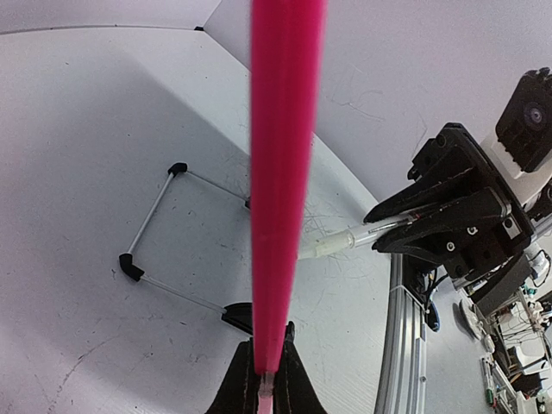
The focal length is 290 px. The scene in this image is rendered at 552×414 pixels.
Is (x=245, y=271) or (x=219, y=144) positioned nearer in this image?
(x=245, y=271)

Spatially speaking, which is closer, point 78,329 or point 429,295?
point 78,329

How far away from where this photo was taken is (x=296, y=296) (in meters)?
0.336

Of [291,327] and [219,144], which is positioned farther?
[219,144]

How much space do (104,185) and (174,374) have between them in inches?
7.36

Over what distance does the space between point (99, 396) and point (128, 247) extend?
0.430 ft

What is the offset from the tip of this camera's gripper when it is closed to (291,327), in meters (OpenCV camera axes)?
(0.024, 0.085, 0.205)

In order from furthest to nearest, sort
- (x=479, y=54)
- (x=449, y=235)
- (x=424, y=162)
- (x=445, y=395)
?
(x=479, y=54)
(x=445, y=395)
(x=424, y=162)
(x=449, y=235)

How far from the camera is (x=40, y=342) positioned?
0.472 feet

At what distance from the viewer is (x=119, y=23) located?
0.468 meters

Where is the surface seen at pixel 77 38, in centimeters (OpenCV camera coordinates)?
(-31.1, -26.5, 35.5)

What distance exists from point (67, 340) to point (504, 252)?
1.003 feet

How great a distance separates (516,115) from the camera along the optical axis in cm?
11.7

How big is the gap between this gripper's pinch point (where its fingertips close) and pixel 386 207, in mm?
97

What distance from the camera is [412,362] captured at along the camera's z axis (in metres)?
0.378

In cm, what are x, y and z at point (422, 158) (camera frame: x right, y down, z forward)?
(11.9, -3.3, 20.4)

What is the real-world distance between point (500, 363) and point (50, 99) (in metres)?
1.331

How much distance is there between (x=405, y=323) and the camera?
43.8 cm

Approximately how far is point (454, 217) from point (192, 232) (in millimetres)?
242

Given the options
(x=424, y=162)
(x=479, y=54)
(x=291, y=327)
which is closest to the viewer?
(x=424, y=162)

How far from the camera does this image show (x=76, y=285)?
18.8 centimetres

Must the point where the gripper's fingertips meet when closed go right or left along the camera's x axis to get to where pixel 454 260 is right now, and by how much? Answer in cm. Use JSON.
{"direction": "right", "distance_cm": 12.9}

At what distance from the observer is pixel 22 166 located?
20.4 cm

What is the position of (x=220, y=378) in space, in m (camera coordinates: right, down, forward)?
(-0.041, 0.150, 0.217)

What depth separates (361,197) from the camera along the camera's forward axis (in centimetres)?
66.4

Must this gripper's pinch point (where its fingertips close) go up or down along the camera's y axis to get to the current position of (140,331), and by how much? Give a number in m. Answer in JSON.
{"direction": "down", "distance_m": 0.051}

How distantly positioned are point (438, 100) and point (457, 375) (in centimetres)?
62.8
